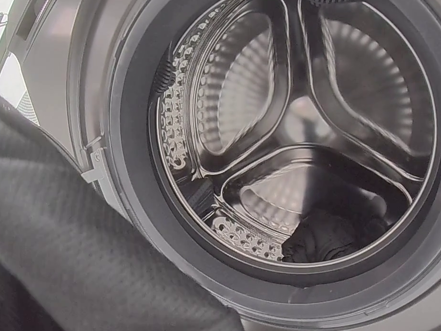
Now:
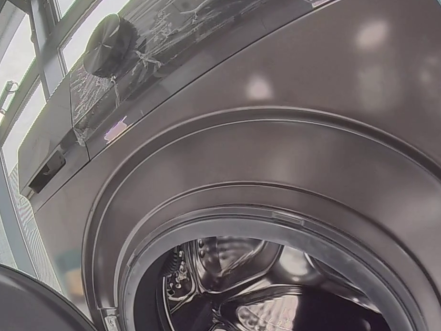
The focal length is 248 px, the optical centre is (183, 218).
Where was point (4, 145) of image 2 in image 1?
out of view
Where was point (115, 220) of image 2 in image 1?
[102, 15]
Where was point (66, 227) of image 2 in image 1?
[51, 56]
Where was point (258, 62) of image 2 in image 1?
out of view
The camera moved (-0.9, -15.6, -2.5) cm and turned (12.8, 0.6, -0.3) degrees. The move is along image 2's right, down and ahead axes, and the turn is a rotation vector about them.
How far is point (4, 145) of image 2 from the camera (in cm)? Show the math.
Match in image 1: out of view, so can't triangulate
Depth: about 216.6 cm
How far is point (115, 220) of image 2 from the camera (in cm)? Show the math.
Match in image 1: (102, 15)
Lens distortion: too large to triangulate
Depth: about 26.2 cm
